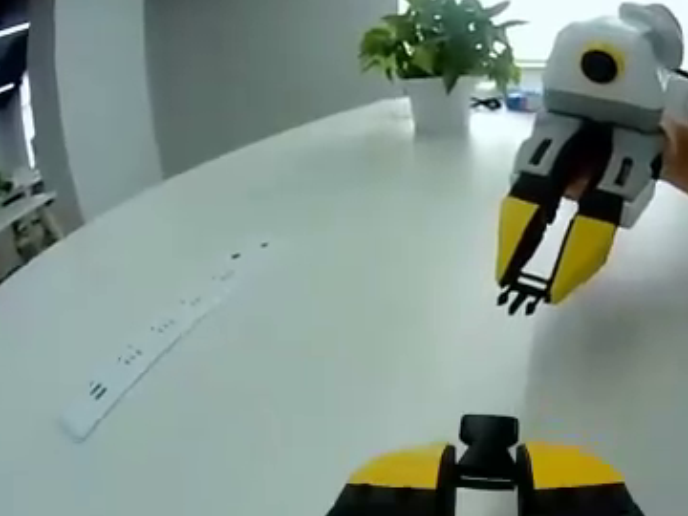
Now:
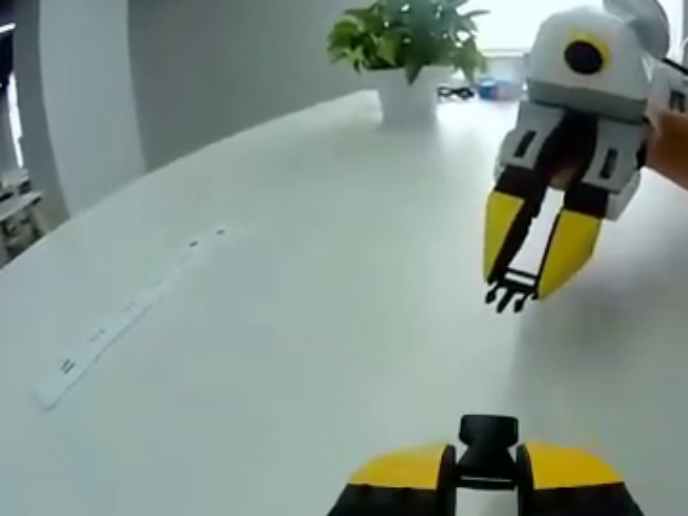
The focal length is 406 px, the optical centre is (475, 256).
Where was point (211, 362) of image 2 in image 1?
[270, 394]
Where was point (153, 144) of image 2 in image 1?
[171, 150]
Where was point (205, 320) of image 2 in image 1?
[256, 344]
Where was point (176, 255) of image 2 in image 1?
[211, 268]
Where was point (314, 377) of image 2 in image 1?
[398, 413]
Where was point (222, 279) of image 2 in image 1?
[269, 299]
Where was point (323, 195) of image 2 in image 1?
[369, 208]
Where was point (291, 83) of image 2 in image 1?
[310, 90]
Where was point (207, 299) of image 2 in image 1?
[255, 320]
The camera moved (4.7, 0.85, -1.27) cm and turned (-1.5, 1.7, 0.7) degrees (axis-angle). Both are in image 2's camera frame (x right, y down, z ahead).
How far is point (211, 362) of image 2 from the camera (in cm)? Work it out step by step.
In image 1: (270, 394)
Lens distortion: too large to triangulate
Depth ≈ 21.7 cm
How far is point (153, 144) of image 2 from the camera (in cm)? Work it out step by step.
In image 1: (171, 150)
Lens distortion: too large to triangulate
Depth ≈ 202.6 cm
